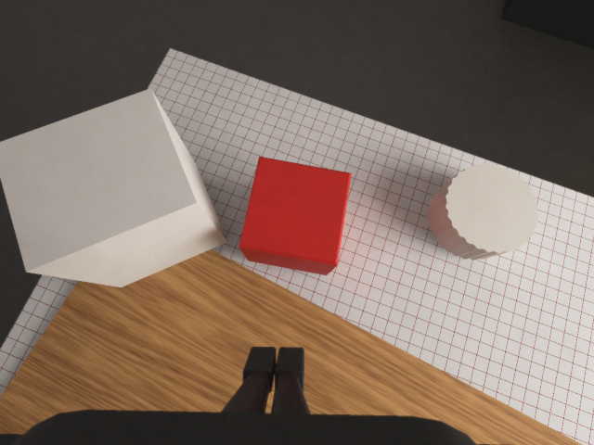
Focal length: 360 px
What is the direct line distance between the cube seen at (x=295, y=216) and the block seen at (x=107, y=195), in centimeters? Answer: 8.7 cm
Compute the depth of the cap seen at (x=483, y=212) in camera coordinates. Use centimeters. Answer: 21.4 cm
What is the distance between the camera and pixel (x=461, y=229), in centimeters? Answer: 21.1 cm
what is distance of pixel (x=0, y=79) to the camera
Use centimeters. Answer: 122.7 cm
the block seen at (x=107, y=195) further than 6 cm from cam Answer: Yes
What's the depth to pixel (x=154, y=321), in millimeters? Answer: 218 mm
